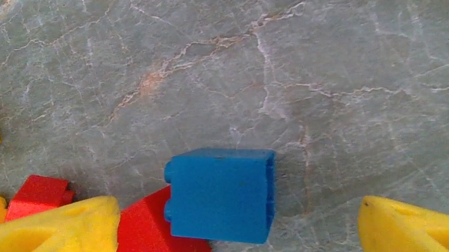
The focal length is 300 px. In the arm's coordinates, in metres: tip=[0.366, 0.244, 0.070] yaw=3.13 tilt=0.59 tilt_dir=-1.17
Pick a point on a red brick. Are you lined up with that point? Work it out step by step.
Red brick: at (154, 247)
Going straight down, the gripper lands at: (252, 196)
Offset right in the image ≈ -0.041 m
Offset up in the image ≈ -0.022 m
Image right, in the arm's axes = (cos(yaw), sin(yaw)) = (cos(3.13), sin(3.13)) = (-1.000, 0.012)
Image up, in the arm's axes = (-sin(yaw), cos(yaw)) = (-0.012, -1.000)
Move = offset right · image right + offset up · image up = -0.041 · (-1.000, 0.012) + (-0.022) · (-0.012, -1.000) = (0.041, 0.022) m
New position = tip + move = (0.366, 0.244) + (0.041, 0.022) = (0.407, 0.266) m
Length of the move = √(0.041² + 0.022²) = 0.047 m
Lined up (within 0.02 m)? 0.047 ≥ 0.02, so no
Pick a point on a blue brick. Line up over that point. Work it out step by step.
Blue brick: at (219, 194)
Going straight down, the gripper lands at: (252, 196)
Offset right in the image ≈ -0.013 m
Offset up in the image ≈ 0.000 m
Image right, in the arm's axes = (cos(yaw), sin(yaw)) = (cos(3.13), sin(3.13)) = (-1.000, 0.012)
Image up, in the arm's axes = (-sin(yaw), cos(yaw)) = (-0.012, -1.000)
Move = offset right · image right + offset up · image up = -0.013 · (-1.000, 0.012) + 0.000 · (-0.012, -1.000) = (0.013, 0.000) m
New position = tip + move = (0.366, 0.244) + (0.013, 0.000) = (0.379, 0.244) m
Length of the move = √(0.013² + 0.000²) = 0.013 m
Already lined up (within 0.02 m)? 0.013 < 0.02, so yes
